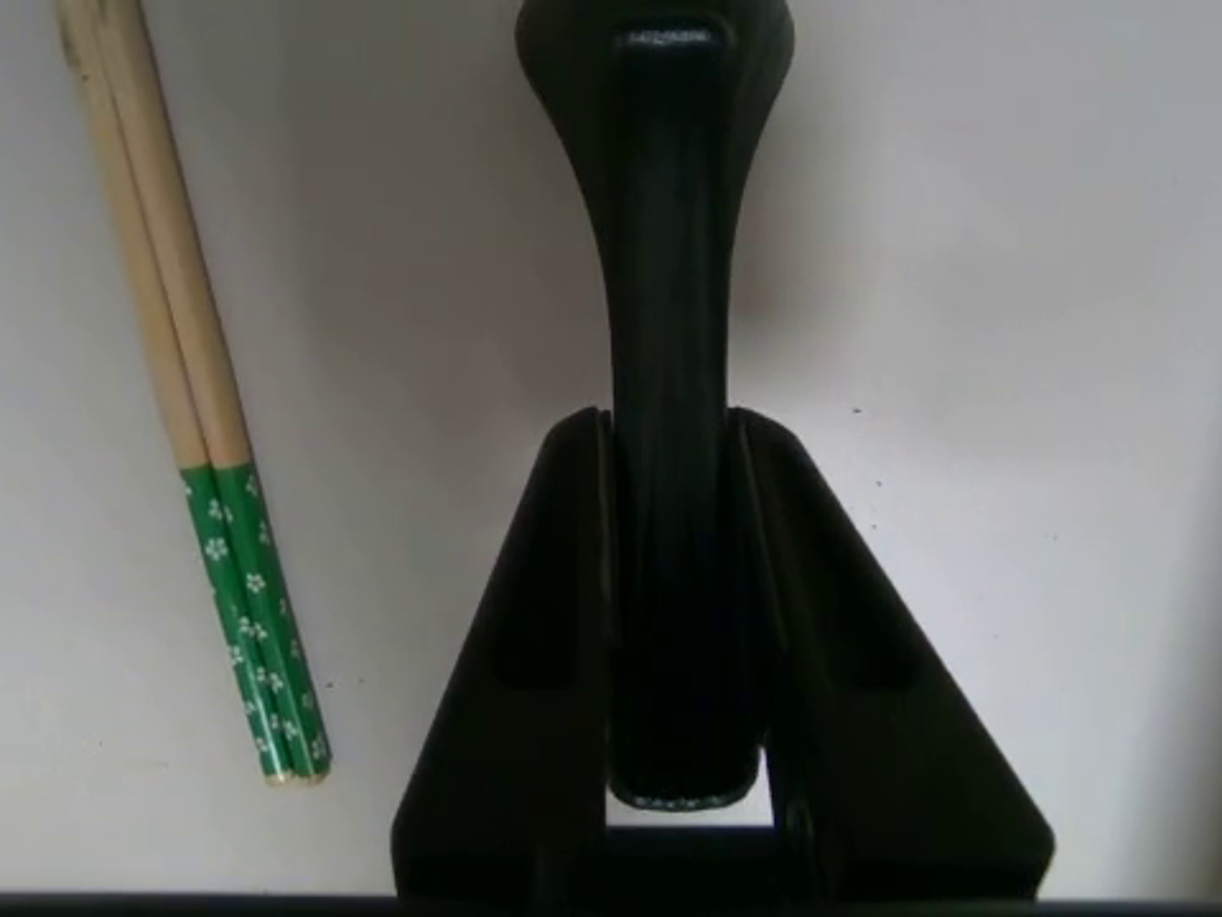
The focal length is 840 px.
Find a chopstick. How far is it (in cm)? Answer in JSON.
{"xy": [258, 574], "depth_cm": 17.6}
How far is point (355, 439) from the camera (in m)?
0.172
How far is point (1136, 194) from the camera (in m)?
0.158
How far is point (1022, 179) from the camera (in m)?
0.157
